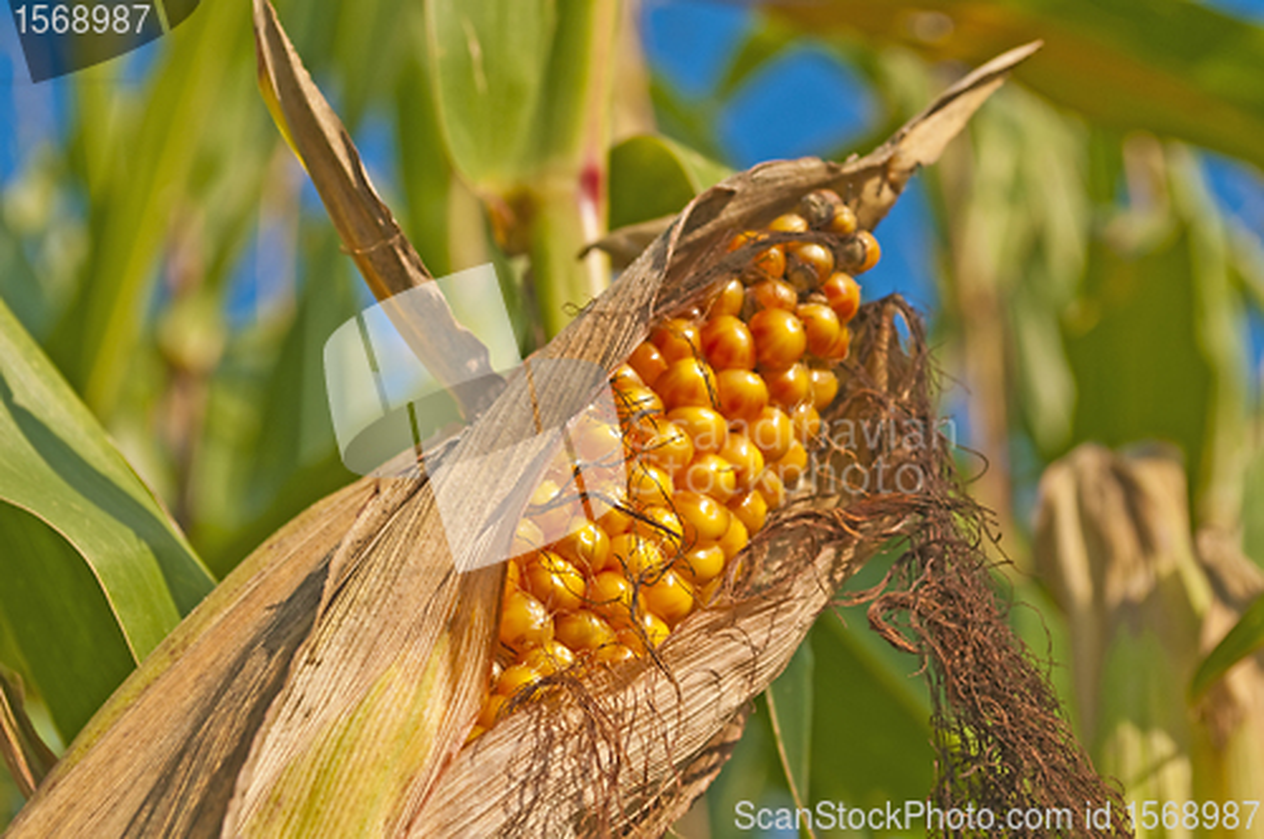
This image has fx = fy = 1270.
Prompt: Find the depth of the corn cob near x=678, y=458. Use inches.
Response: 8.1 inches.

